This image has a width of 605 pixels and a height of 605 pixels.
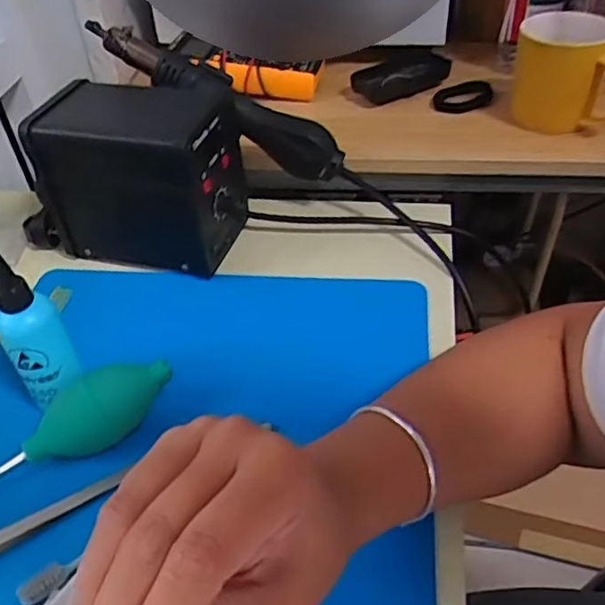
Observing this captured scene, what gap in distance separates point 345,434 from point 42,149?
350 millimetres

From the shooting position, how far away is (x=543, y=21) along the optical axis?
0.607m

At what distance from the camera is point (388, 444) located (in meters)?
0.315

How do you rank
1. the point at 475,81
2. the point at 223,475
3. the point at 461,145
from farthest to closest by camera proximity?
the point at 475,81 → the point at 461,145 → the point at 223,475

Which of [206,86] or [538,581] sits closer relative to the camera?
[206,86]

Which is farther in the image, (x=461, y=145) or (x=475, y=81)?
(x=475, y=81)

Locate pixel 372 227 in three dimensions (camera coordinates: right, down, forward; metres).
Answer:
(0.065, -0.070, 0.581)

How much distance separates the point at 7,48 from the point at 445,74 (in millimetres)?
475

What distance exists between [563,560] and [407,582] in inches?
33.94

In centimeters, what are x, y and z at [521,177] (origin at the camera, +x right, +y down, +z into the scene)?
(21.0, -12.0, 59.9)

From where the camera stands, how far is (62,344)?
0.417 m

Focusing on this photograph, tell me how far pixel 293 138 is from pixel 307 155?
0.78 inches

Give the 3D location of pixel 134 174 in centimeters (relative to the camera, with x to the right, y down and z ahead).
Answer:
(-13.7, -10.4, 50.4)

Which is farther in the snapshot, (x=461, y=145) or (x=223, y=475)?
(x=461, y=145)

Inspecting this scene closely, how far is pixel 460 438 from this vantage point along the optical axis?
1.101ft

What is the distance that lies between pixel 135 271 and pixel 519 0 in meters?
0.490

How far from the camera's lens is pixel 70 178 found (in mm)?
523

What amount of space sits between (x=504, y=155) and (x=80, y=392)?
0.433 metres

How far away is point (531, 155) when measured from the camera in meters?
0.594

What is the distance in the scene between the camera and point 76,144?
0.490m

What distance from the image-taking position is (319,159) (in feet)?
1.839

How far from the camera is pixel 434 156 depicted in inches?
23.78

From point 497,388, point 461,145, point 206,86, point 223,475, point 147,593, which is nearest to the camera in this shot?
point 147,593
